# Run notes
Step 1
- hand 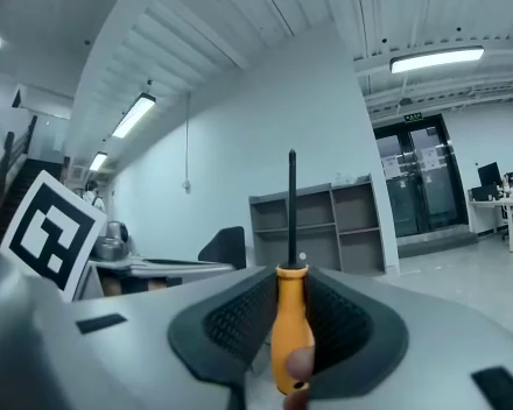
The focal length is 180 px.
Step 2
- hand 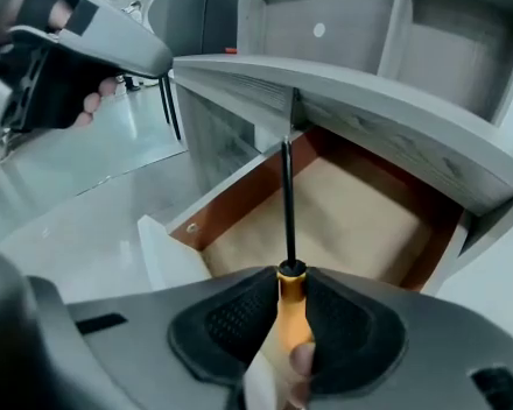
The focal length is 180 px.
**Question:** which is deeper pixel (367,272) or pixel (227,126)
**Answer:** It would be pixel (227,126).

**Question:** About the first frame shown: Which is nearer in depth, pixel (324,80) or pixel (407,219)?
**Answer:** That's pixel (324,80).

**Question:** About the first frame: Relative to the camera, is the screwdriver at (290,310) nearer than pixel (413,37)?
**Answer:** yes

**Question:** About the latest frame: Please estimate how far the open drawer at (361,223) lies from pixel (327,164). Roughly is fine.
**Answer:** Roughly 9 cm.

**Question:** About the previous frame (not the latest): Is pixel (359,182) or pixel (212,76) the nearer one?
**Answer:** Pixel (359,182), I think.

